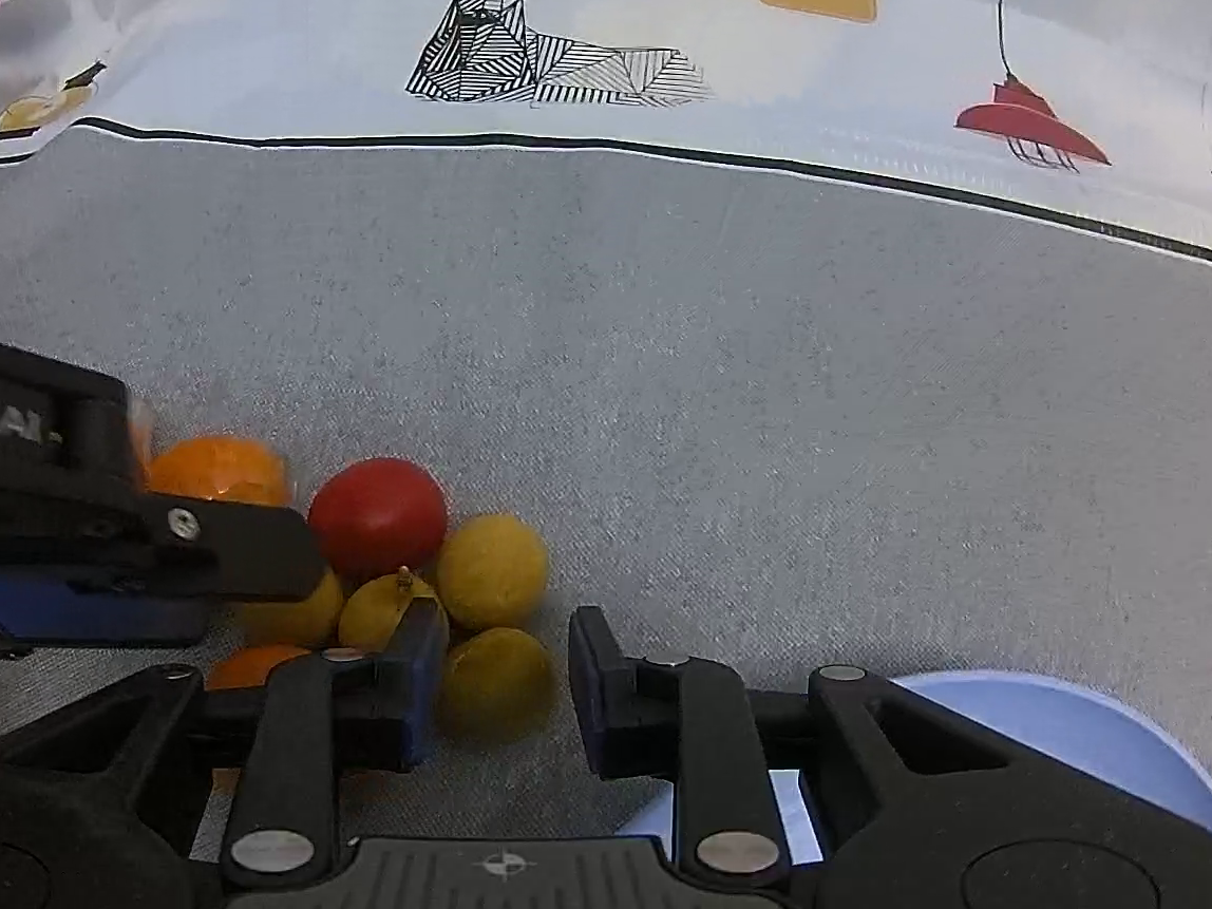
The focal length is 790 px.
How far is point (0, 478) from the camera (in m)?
0.07
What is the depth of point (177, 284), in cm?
25.0
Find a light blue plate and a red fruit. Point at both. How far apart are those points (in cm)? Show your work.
Light blue plate: at (1085, 727), depth ≈ 13.6 cm
Red fruit: at (376, 518), depth ≈ 18.3 cm
Offset in the image plane ≈ 16.9 cm
Depth offset = 18.3 - 13.6 = 4.7 cm
Straight-line distance = sqrt(offset in the image plane^2 + depth offset^2) = sqrt(16.9^2 + 4.7^2) = 17.5 cm
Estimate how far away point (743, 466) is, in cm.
20.4
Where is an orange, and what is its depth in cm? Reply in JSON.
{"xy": [211, 466], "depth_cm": 18.5}
